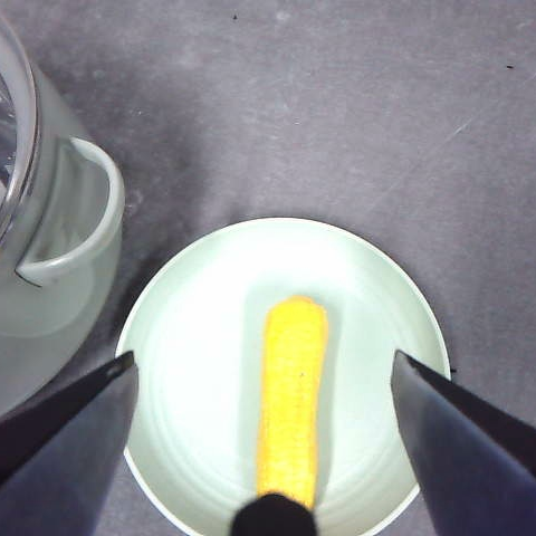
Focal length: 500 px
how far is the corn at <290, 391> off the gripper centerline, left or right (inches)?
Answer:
0.6 inches right
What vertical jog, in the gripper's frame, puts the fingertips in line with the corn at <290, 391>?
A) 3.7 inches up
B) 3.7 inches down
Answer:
B) 3.7 inches down
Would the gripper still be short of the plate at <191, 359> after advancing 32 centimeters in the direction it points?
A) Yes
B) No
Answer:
B) No
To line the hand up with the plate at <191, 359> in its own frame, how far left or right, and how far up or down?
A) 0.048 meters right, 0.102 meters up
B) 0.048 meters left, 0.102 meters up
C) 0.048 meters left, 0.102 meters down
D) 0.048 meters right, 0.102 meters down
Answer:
C) 0.048 meters left, 0.102 meters down
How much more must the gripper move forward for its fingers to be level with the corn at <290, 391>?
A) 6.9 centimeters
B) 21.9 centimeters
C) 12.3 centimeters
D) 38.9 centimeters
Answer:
C) 12.3 centimeters
